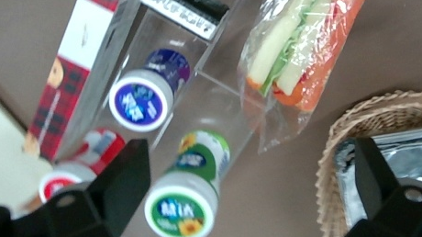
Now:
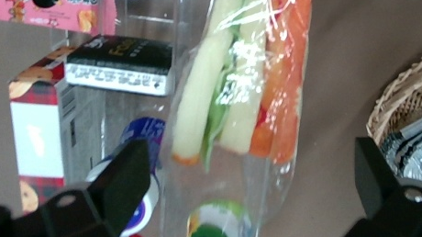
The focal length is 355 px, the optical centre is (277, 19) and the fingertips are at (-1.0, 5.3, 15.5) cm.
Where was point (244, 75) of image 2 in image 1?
[300, 48]
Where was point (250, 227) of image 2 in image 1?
[228, 160]
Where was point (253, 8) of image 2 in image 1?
[319, 9]
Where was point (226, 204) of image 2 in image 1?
[217, 137]
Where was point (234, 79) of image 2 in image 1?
[294, 48]
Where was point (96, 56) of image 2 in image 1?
out of view
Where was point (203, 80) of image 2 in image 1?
[276, 40]
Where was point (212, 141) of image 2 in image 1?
[272, 79]
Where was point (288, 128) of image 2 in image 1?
[315, 92]
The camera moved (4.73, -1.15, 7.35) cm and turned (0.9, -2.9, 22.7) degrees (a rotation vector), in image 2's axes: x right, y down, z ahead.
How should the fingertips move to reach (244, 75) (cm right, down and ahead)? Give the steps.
Same point in image 1: (300, 48)
Lens distortion: small
With the camera's turn undone = (300, 48) rotated by (-0.9, 2.9, -22.7) degrees = (328, 39)
Parallax in x = 328 - 244 = 84 px
Pixels from centre = 328 - 277 = 51 px
Depth = (focal length * move right - pixels from centre * move ahead) / parallax = (355 * 4.73 - 51 * 7.35) / 84 = (1679.15 - 374.85) / 84 = 1304.3 / 84 = 15.5 cm
Right of the camera = (x - centre x) * depth / focal length = (244 - 277) * 15.5 / 355 = -1.4 cm
Down from the camera = (y - centre y) * depth / focal length = (75 - 19) * 15.5 / 355 = 2.4 cm
Offset = (right, down, depth) - fingertips = (-1.4, 2.4, 15.5) - (-1.0, 5.3, 15.5) = (-0.4, -2.9, 0.0) cm
Is that point where the fingertips would close? no
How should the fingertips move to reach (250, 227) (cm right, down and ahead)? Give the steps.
Same point in image 1: (228, 160)
Lens distortion: small
With the camera's turn undone = (228, 160) rotated by (-0.9, 2.9, -22.7) degrees = (305, 171)
Parallax in y = 171 - 227 = -56 px
Pixels from centre = 171 - 19 = 152 px
Depth = (focal length * move down - pixels from centre * move ahead) / parallax = (355 * (-1.15) - 152 * 7.35) / (-56) = (-408.25 - 1117.2) / (-56) = -1525.45 / (-56) = 27.2 cm
Right of the camera = (x - centre x) * depth / focal length = (250 - 277) * 27.2 / 355 = -2.1 cm
Down from the camera = (y - centre y) * depth / focal length = (227 - 19) * 27.2 / 355 = 15.9 cm
Offset = (right, down, depth) - fingertips = (-2.1, 15.9, 27.2) - (-1.0, 5.3, 15.5) = (-1.1, 10.6, 11.7) cm
Is that point where the fingertips would close? no
